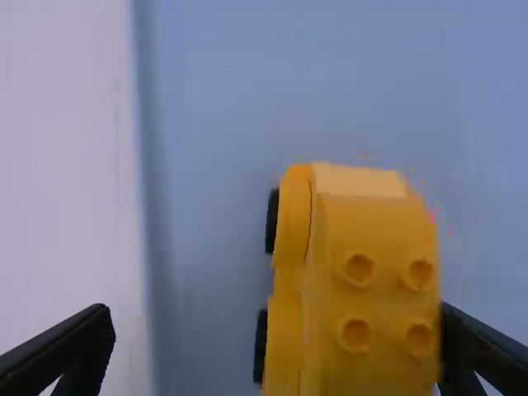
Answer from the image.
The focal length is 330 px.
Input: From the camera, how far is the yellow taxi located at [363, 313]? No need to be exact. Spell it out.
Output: Eight centimetres.
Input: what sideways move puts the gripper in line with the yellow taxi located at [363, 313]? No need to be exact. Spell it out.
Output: Right by two centimetres.
